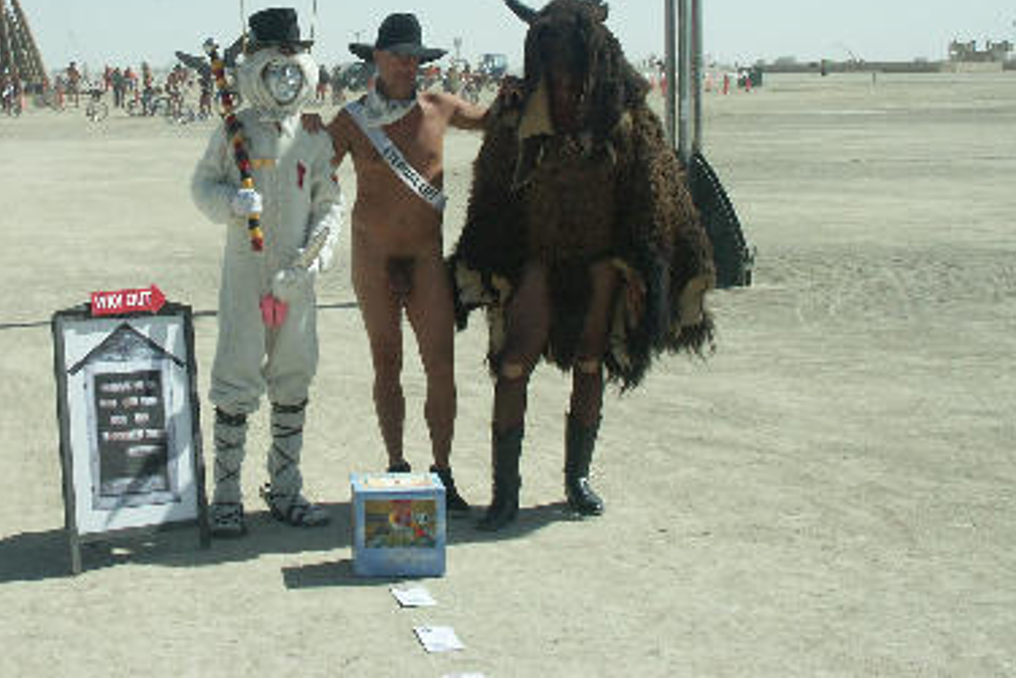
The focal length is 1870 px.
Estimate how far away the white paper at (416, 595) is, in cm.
581.0
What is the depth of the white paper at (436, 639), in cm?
537.2
